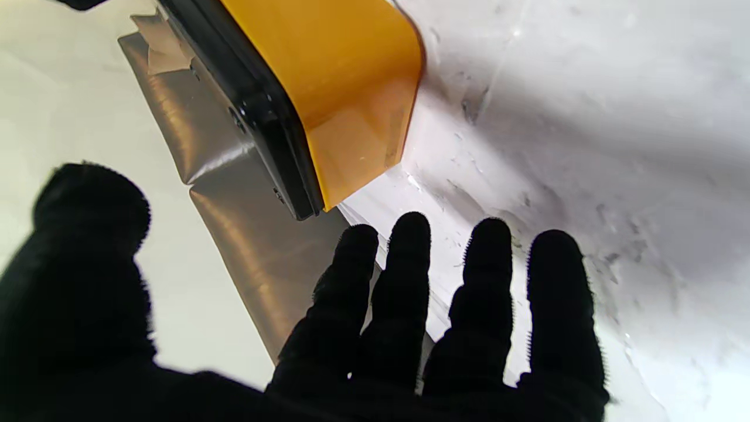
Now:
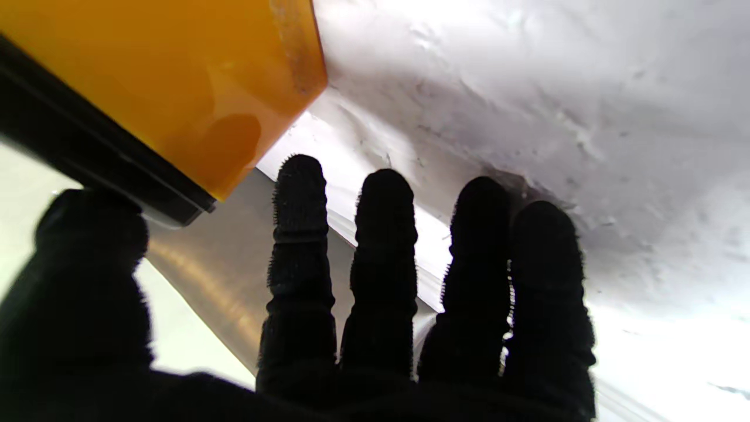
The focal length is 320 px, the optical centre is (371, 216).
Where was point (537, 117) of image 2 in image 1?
[506, 194]
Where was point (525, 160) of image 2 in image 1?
[499, 215]
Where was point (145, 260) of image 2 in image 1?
[199, 215]
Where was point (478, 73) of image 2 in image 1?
[483, 164]
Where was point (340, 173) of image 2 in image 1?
[383, 191]
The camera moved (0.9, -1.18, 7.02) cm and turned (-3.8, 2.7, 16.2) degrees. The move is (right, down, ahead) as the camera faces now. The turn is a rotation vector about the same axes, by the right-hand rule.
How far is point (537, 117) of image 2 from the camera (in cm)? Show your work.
In image 1: (506, 194)
Lens distortion: small
Corrected for the turn = (506, 194) rotated by (3.8, -2.7, -16.2) degrees = (476, 139)
Disparity in x = 476 - 537 = -61 px
Pixels from centre = 476 - 371 = 105 px
Depth = (focal length * move right - pixels from centre * move ahead) / disparity = (320 * 0.9 - 105 * 7.02) / (-61) = (288 - 737.1) / (-61) = -449.1 / (-61) = 7.4 cm
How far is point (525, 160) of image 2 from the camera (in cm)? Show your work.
In image 1: (499, 215)
Lens distortion: small
Corrected for the turn = (499, 215) rotated by (3.8, -2.7, -16.2) degrees = (474, 161)
Disparity in x = 474 - 525 = -51 px
Pixels from centre = 474 - 371 = 103 px
Depth = (focal length * move right - pixels from centre * move ahead) / disparity = (320 * 0.9 - 103 * 7.02) / (-51) = (288 - 723.06) / (-51) = -435.06 / (-51) = 8.5 cm
